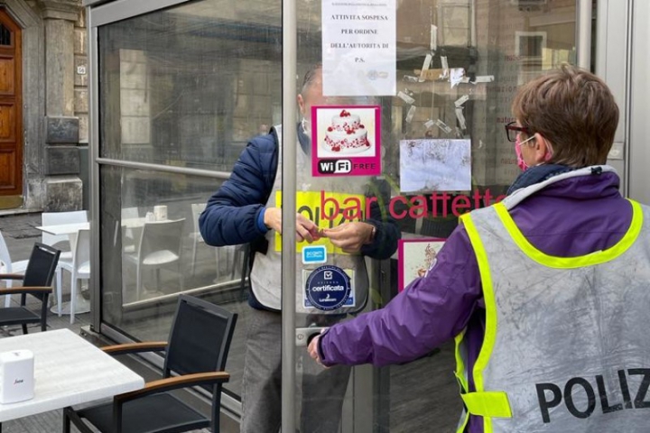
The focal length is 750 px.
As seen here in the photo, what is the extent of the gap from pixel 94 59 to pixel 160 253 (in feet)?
5.70

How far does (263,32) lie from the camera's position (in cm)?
409

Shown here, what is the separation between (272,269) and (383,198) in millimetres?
582

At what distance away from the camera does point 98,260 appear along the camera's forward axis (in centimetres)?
597

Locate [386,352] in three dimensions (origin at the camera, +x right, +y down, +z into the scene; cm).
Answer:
(14, 31, 171)

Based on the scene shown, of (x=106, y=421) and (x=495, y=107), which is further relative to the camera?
(x=106, y=421)

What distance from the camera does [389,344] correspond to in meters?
1.70

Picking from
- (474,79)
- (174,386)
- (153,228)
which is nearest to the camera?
(474,79)

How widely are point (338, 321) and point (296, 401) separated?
0.99ft

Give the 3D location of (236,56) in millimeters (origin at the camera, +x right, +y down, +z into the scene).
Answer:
(-500, -910, 4270)

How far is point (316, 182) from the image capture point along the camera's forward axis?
2414 mm

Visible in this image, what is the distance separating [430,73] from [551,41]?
16.7 inches

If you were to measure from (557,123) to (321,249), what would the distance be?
995 mm

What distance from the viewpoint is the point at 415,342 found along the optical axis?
65.5 inches

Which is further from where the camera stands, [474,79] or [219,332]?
[219,332]

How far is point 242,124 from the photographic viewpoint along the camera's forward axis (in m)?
4.30

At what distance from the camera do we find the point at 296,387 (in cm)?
249

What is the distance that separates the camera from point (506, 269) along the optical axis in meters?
1.58

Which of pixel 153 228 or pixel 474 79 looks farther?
pixel 153 228

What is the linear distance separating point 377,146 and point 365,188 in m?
0.14

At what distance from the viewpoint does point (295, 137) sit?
2398 millimetres

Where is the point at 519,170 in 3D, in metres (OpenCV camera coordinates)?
(0.64, -0.15, 2.46)

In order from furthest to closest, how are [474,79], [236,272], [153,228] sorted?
[153,228] > [236,272] > [474,79]
